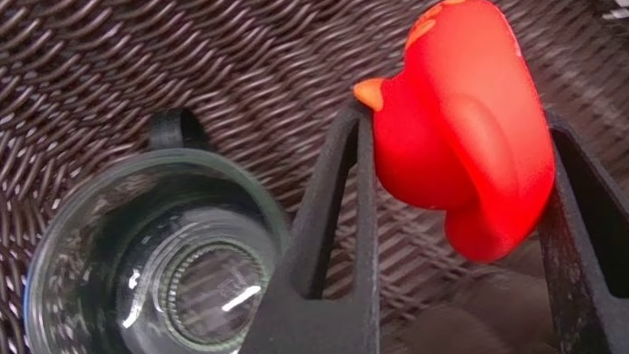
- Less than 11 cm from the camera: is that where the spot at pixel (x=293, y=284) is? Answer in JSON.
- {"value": true}
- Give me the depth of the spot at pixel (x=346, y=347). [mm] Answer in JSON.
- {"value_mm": 76}
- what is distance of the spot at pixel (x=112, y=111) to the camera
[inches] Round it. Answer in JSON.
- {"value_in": 10}
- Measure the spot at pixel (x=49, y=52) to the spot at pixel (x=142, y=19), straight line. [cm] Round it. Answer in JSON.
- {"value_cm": 3}
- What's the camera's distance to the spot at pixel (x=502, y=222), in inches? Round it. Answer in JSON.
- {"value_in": 4}
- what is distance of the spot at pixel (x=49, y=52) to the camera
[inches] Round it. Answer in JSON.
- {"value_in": 8}
